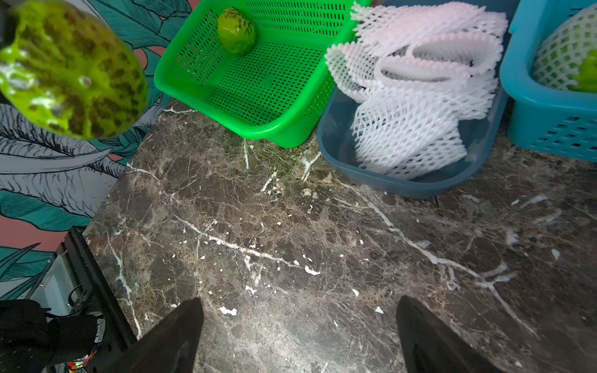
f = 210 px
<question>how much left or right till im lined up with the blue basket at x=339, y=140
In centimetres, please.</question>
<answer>right 5.6 centimeters</answer>
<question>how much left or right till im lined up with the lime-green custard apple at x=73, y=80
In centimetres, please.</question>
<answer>left 13.5 centimeters</answer>
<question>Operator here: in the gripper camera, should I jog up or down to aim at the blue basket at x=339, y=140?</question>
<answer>up</answer>
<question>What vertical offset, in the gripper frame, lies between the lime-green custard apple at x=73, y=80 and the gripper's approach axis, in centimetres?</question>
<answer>up 8.8 centimeters</answer>
